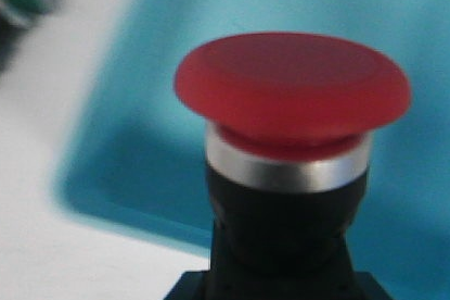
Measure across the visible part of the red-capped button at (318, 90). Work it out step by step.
Physical size ≈ 3.9 cm
Edges: (176, 90), (410, 90)
Size in pixels = 410 − 176 = 234 px
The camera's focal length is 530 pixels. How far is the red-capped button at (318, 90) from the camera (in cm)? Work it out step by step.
Depth = focal length × physical size / size in pixels = 530 × 3.9 / 234 = 8.8 cm
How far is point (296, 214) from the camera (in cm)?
9.2
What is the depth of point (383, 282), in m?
0.330
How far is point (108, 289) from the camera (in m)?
0.297
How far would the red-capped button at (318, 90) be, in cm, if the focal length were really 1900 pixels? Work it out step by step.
Depth = focal length × physical size / size in pixels = 1900 × 3.9 / 234 = 31.7 cm
